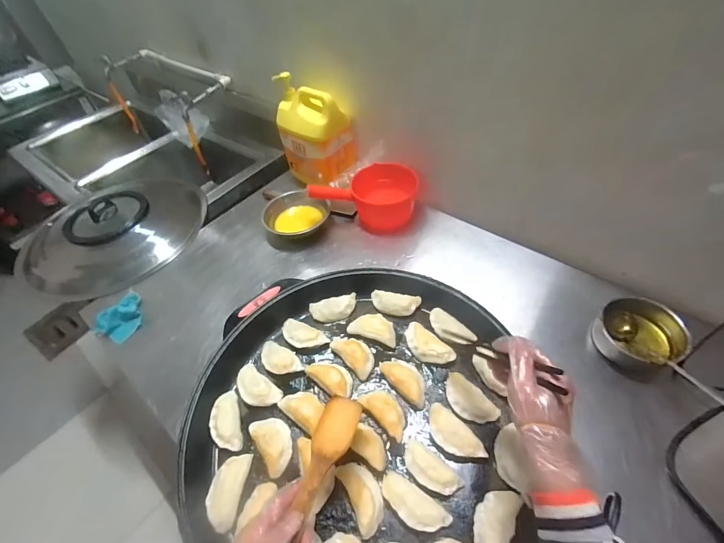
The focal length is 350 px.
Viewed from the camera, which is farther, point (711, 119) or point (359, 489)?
point (711, 119)

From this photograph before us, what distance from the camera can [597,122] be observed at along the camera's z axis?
65.5 centimetres

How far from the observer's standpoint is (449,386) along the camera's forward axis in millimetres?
578

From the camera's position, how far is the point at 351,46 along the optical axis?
34.14 inches

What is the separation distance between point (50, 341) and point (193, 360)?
1.608 meters

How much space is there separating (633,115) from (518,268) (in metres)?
0.355

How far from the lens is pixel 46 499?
4.614ft

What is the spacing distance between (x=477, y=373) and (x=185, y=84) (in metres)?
1.729

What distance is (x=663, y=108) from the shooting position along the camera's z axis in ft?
1.958

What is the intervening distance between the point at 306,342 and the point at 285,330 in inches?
2.26

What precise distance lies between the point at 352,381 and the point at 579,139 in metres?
0.650

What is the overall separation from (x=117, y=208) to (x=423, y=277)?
92.9 cm

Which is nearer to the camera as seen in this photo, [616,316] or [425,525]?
[425,525]

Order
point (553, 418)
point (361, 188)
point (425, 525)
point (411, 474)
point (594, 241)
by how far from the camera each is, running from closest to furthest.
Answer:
point (553, 418) < point (425, 525) < point (411, 474) < point (594, 241) < point (361, 188)

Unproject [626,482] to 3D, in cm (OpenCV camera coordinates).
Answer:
(40.6, 32.4, 53.0)

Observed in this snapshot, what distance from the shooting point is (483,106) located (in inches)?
32.45

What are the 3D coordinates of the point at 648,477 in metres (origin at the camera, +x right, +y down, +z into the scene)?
(0.442, 0.317, 0.532)

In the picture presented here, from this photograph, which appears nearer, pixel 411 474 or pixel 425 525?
pixel 425 525

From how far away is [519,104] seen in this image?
77.1 cm

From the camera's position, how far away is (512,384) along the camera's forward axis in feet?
1.232

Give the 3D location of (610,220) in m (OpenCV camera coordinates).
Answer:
(0.522, -0.107, 0.724)

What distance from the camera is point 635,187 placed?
0.665 meters

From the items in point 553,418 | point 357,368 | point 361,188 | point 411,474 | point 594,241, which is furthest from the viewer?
point 361,188
